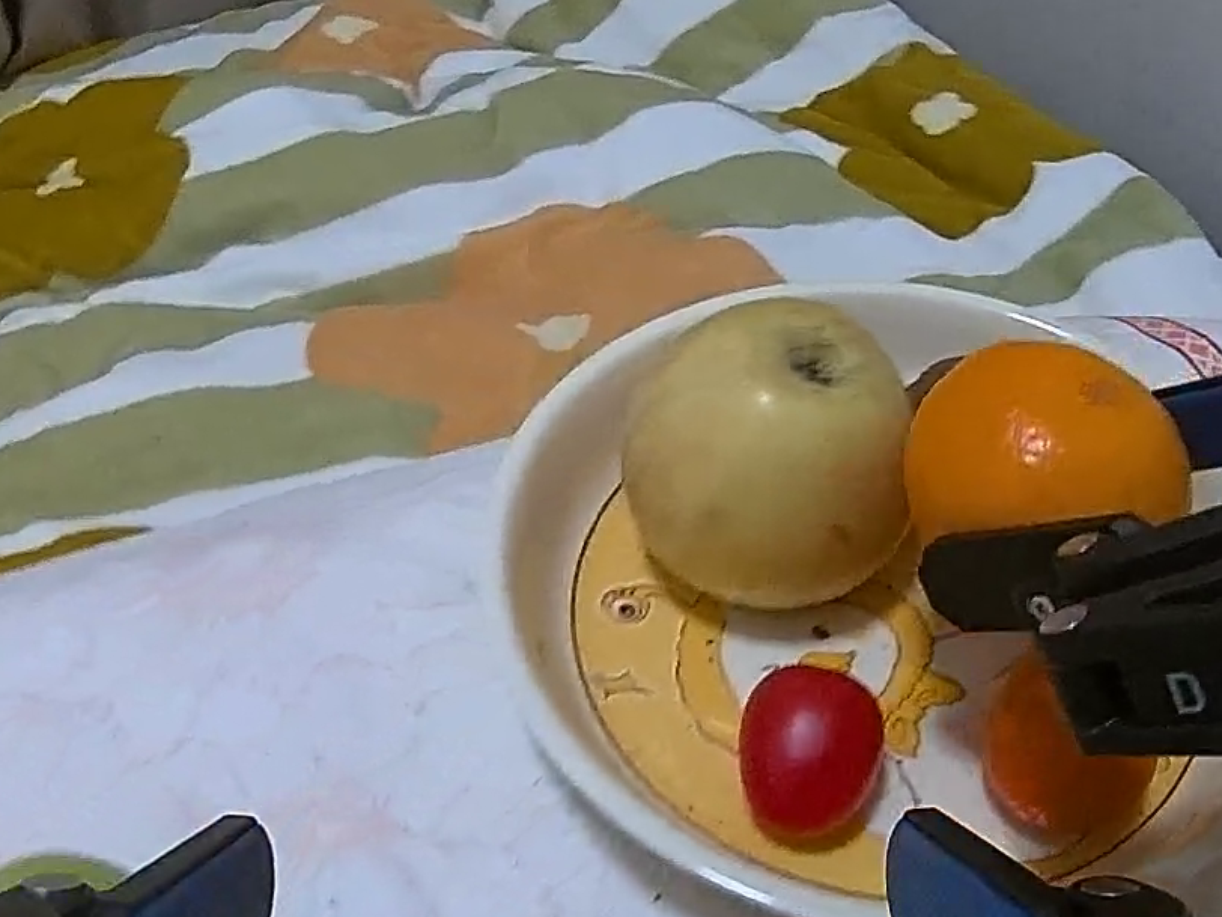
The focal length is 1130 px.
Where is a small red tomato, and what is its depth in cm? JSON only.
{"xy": [810, 729], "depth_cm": 22.0}
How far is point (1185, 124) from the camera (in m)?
0.88
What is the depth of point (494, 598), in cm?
24.2
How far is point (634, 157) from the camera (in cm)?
73.2
